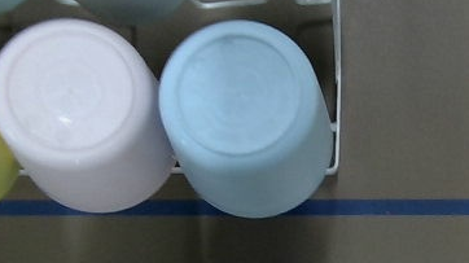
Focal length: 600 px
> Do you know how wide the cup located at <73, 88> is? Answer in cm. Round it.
Width-wise, the cup located at <73, 88> comes in at 6 centimetres.
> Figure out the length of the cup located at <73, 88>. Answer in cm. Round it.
A ruler laid along the cup located at <73, 88> would read about 8 centimetres.
